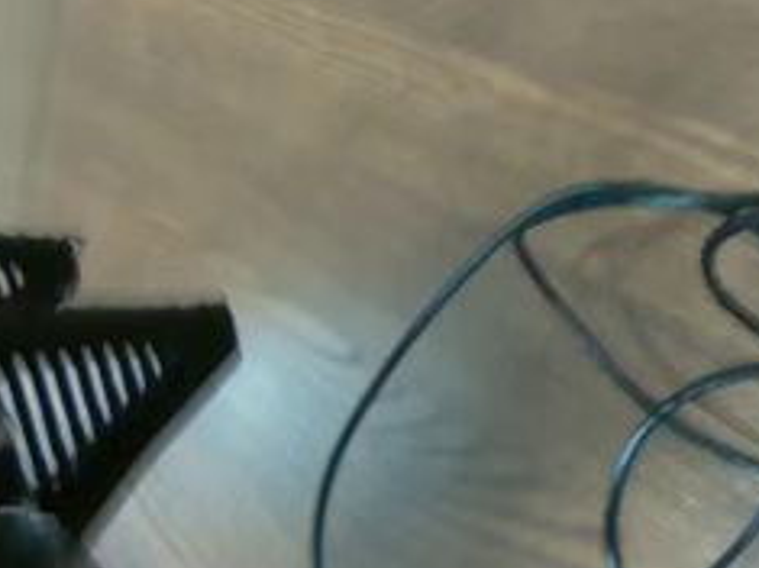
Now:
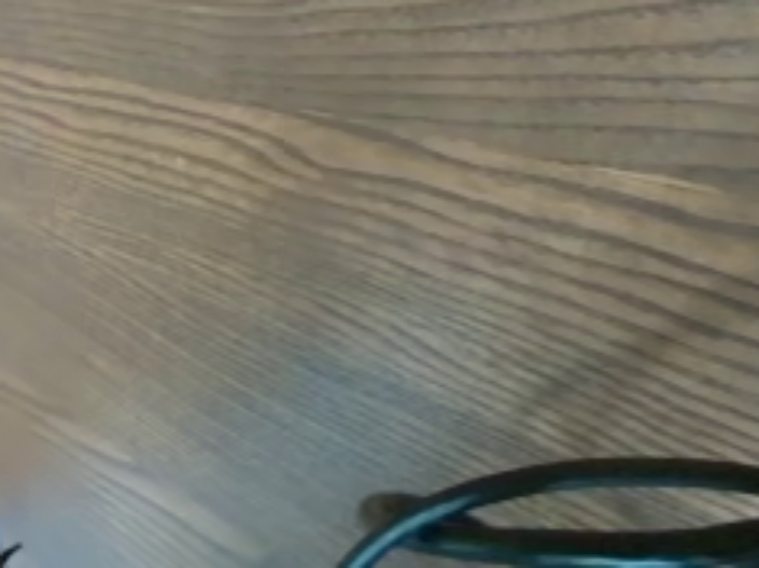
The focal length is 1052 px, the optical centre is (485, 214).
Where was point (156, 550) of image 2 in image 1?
[254, 352]
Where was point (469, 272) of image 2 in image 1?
[575, 171]
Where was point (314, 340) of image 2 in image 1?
[452, 205]
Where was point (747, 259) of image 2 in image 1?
[736, 178]
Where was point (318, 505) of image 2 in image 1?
[412, 315]
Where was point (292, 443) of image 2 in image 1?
[407, 273]
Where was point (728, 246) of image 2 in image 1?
[728, 170]
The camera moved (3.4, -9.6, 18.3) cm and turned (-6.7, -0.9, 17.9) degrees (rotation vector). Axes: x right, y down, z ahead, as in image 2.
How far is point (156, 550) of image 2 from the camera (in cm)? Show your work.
In image 1: (254, 352)
Lens distortion: small
Without the rotation = (254, 352) rotated by (6.7, 0.9, -17.9) degrees = (308, 291)
Parallax in y = 291 - 550 = -259 px
Pixels from centre = 291 - 214 = 77 px
Depth = (focal length * move down - pixels from centre * move ahead) / parallax = (1052 * (-9.6) - 77 * 18.3) / (-259) = (-10099.2 - 1409.1) / (-259) = -11508.3 / (-259) = 44.4 cm
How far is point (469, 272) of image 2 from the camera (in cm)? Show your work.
In image 1: (575, 171)
Lens distortion: small
Without the rotation = (575, 171) rotated by (6.7, 0.9, -17.9) degrees = (556, 20)
Parallax in y = 20 - 272 = -252 px
Pixels from centre = 20 - 214 = -194 px
Depth = (focal length * move down - pixels from centre * move ahead) / parallax = (1052 * (-9.6) - (-194) * 18.3) / (-252) = (-10099.2 - (-3550.2)) / (-252) = -6549 / (-252) = 26.0 cm
